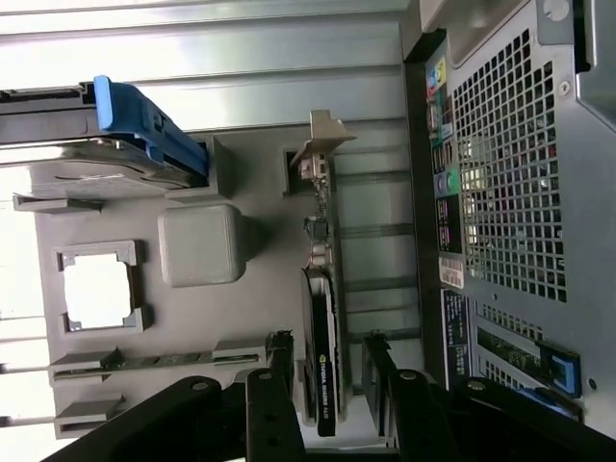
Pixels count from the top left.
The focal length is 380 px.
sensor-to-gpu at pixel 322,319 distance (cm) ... 20.3
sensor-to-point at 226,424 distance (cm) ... 9.6
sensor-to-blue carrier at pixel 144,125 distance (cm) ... 13.1
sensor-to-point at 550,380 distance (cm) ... 15.3
